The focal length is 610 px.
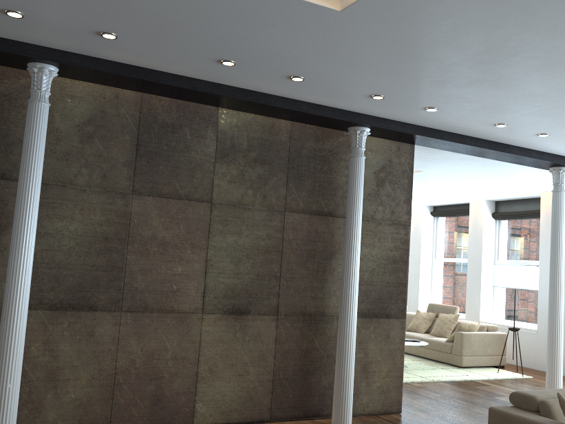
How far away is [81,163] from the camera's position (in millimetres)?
5150

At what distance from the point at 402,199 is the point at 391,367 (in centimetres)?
179

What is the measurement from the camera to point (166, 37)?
4.26 meters

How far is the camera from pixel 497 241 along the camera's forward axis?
1170cm

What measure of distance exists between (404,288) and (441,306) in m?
5.21

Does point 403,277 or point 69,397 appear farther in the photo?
point 403,277

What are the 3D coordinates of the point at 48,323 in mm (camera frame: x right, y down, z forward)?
(-1872, 890, 4984)

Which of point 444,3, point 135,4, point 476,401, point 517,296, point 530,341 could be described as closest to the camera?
point 444,3

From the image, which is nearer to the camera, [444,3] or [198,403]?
[444,3]

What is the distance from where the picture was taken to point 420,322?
37.3 feet

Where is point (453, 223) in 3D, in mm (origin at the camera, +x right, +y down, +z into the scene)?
(3655, 243, 12937)

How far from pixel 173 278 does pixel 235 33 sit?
7.67 feet

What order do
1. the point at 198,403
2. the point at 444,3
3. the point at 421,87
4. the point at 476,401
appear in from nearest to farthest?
the point at 444,3 → the point at 421,87 → the point at 198,403 → the point at 476,401

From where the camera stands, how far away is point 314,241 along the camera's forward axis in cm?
609

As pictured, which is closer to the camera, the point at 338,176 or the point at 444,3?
the point at 444,3

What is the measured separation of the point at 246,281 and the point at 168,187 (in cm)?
114

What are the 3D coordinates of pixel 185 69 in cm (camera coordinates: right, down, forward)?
(-78, -115, 496)

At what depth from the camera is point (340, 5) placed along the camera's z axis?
3.59 m

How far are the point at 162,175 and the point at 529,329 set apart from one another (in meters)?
7.64

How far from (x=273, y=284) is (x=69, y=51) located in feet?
8.92

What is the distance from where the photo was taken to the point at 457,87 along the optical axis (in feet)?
15.9

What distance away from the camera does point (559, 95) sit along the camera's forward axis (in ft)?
15.9

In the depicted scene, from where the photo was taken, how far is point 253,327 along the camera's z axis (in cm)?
576
